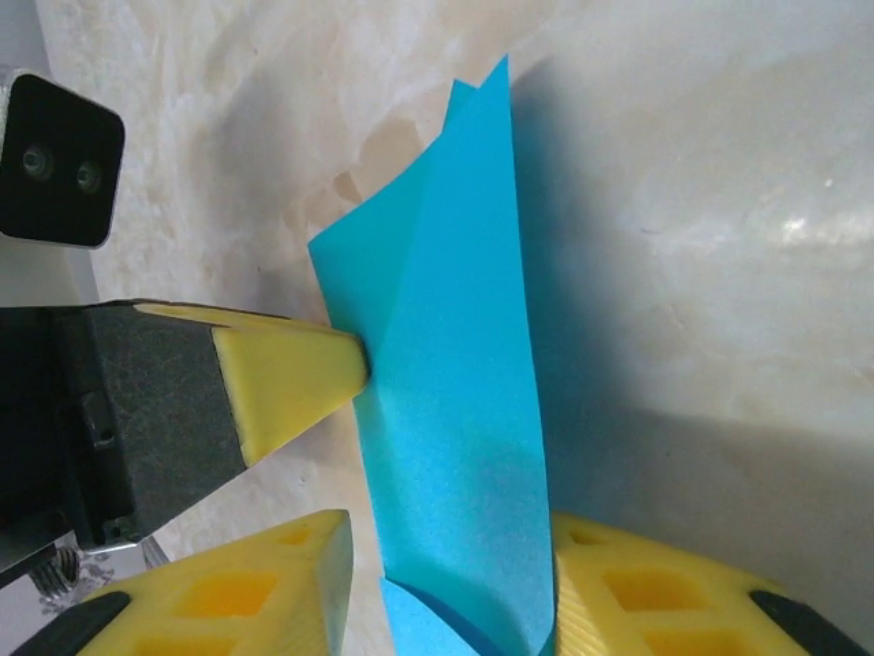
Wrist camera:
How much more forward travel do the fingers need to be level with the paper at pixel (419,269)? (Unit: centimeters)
4.5 centimeters.
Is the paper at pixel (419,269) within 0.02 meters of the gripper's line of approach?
Nope.
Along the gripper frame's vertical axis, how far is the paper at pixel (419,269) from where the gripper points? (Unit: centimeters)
3.3 centimeters up.
